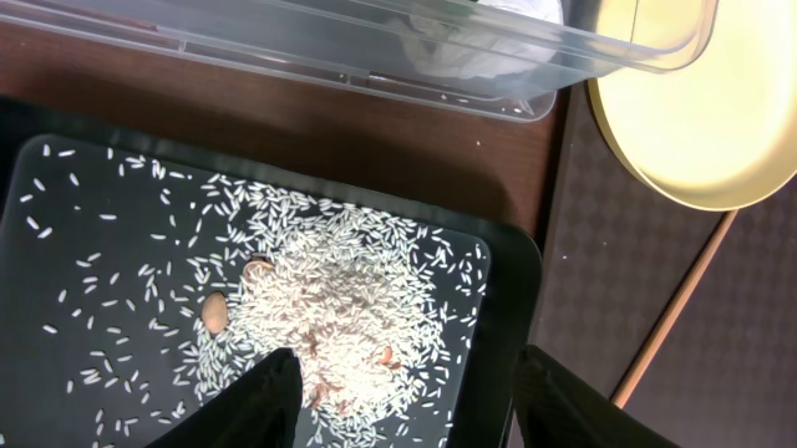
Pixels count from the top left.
TCP correction for the black tray at (29, 122): left by 16.5 cm, up by 3.5 cm
fingertips to the black tray at (29, 122) along approach axis: 10.9 cm
